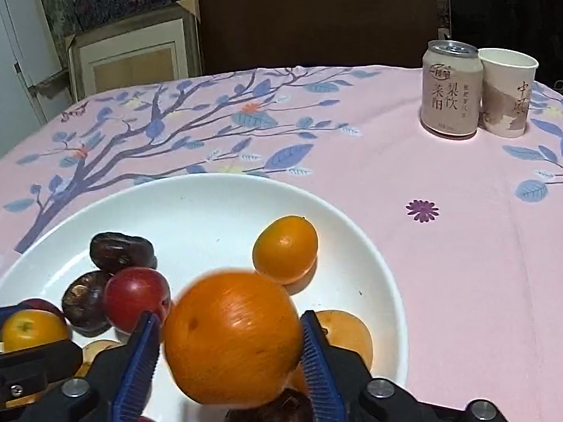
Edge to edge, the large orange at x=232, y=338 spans 0.04 m.
